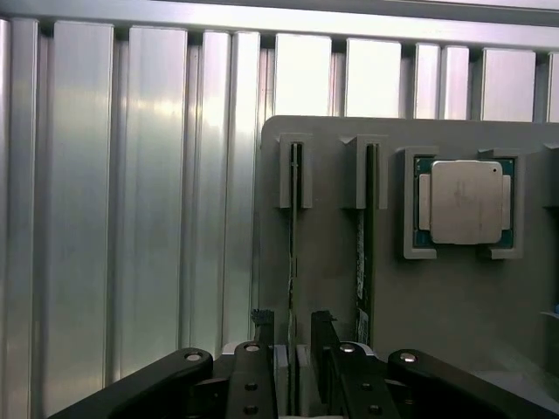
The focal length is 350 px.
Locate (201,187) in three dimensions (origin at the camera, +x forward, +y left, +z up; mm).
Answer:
(191, 43, 15)

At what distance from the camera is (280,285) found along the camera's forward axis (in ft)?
0.610

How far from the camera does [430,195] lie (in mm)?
175

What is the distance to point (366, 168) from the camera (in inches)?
6.49

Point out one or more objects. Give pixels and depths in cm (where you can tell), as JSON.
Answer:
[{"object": "grey holder", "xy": [327, 262], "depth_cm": 18.5}, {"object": "square silver processor chip", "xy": [464, 201], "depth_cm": 17.4}, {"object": "ram", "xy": [295, 228]}]

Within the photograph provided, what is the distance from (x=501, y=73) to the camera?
0.196m

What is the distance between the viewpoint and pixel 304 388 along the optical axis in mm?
166

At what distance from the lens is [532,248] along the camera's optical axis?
0.627 ft

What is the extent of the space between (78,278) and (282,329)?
0.116m

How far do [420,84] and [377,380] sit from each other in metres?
0.169

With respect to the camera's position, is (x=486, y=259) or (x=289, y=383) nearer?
(x=289, y=383)

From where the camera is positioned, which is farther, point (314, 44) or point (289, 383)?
point (314, 44)

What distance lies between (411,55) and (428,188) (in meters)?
0.082

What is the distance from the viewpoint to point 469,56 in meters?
0.198

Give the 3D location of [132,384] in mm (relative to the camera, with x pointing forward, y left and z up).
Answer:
(82, 35, -41)

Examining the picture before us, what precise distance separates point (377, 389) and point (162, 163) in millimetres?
156

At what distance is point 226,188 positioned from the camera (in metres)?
0.192
